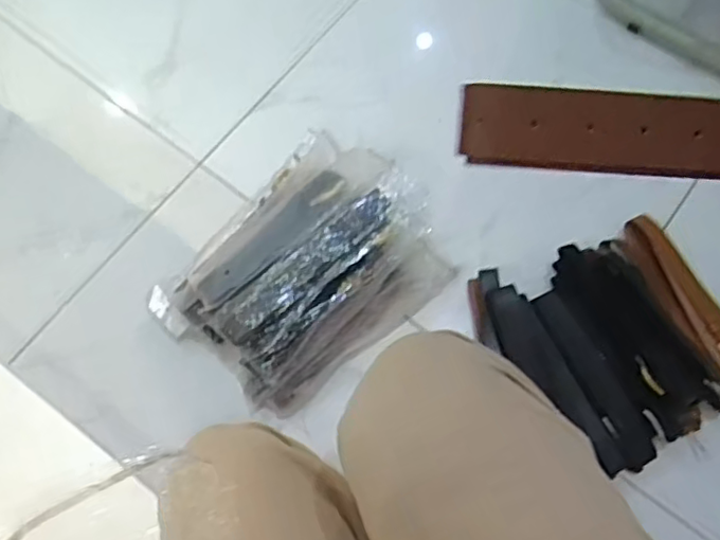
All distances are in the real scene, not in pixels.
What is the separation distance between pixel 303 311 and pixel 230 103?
1.288ft

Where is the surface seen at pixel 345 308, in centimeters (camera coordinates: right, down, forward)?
(-1.8, 5.0, 85.7)

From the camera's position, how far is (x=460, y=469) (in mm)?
317

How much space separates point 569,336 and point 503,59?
0.533 meters

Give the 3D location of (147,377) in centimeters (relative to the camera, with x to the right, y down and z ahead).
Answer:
(-27.9, 14.1, 87.8)

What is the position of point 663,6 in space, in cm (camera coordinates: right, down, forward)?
(54.2, -47.0, 115.2)

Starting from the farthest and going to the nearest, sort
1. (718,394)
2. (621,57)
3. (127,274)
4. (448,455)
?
(621,57), (127,274), (718,394), (448,455)

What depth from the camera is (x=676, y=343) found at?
84.9 cm

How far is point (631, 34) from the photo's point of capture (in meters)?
1.049

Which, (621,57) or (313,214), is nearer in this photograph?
(313,214)

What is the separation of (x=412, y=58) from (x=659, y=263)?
527 millimetres

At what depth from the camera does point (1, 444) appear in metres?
0.572

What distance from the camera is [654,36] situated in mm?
1035

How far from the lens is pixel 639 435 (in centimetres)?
81.6

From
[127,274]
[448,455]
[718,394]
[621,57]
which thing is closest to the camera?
[448,455]

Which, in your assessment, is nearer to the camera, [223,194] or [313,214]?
[313,214]

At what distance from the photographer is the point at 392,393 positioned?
0.342m

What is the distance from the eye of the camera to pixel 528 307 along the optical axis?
853 mm

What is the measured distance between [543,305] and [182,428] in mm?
508

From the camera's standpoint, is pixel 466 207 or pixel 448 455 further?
pixel 466 207

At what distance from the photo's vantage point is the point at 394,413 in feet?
1.109

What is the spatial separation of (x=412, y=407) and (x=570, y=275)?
0.597 meters

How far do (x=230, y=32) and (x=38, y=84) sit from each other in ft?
1.020
